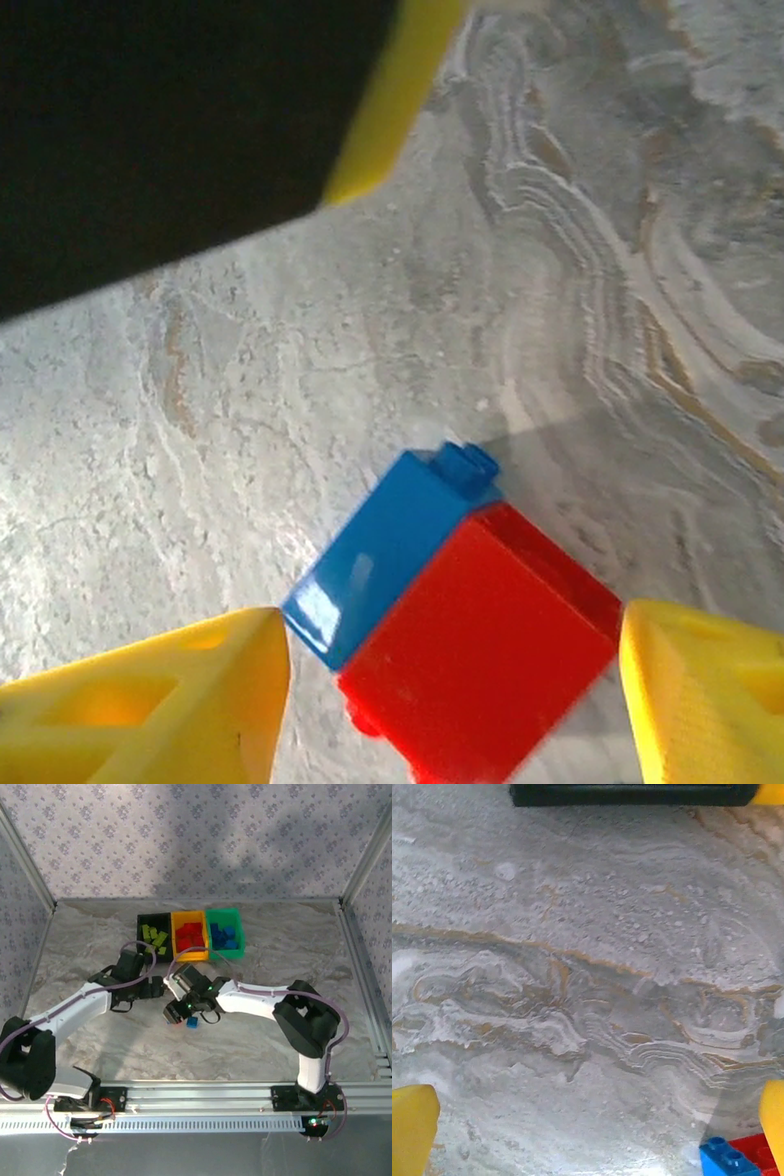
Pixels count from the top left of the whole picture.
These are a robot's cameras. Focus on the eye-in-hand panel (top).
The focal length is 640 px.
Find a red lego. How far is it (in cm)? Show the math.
Location: (481, 662)
Endpoints: (405, 592), (555, 722)
Size in pixels = √((555 - 405)² + (722 - 592)²) = 198 px
Real size ≈ 3.1 cm
Depth = focal length · real size / size in pixels = 640 · 3.1 / 198 = 10.0 cm
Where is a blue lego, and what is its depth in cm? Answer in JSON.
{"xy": [389, 557], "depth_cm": 10.8}
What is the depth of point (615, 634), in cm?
10.3
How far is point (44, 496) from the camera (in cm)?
16.7
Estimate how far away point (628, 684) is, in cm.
9.2
